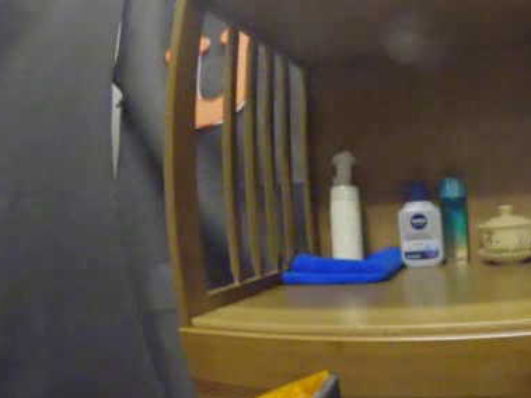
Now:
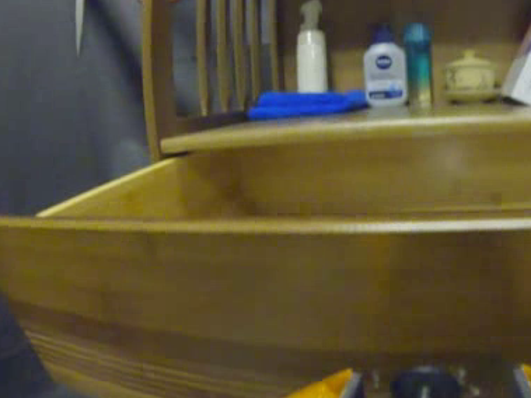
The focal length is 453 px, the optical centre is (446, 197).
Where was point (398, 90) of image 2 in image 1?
[434, 250]
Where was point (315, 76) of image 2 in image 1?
[350, 237]
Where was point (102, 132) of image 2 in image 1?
[140, 258]
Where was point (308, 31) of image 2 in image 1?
[341, 185]
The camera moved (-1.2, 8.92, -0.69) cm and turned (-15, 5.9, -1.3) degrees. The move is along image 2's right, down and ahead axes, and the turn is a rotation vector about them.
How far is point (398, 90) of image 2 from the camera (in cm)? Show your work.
In image 1: (434, 250)
Lens distortion: too large to triangulate
Depth by eye ≈ 63.4 cm
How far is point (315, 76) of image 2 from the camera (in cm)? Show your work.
In image 1: (350, 237)
Lens distortion: too large to triangulate
Depth by eye ≈ 61.7 cm
